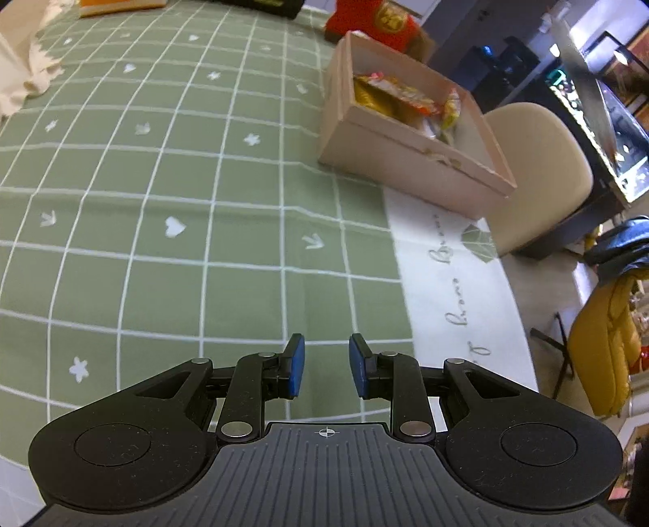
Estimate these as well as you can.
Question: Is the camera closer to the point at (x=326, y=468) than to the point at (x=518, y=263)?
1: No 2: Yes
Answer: 2

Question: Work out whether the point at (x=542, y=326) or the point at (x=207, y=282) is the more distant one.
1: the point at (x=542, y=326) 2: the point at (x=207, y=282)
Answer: 1

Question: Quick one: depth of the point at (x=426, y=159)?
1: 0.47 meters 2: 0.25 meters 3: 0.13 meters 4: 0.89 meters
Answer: 2

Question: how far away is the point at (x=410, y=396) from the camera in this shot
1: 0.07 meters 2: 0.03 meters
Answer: 1

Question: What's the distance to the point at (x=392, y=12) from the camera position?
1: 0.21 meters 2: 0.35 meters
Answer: 2

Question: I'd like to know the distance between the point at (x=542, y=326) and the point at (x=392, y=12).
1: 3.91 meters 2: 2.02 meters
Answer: 2

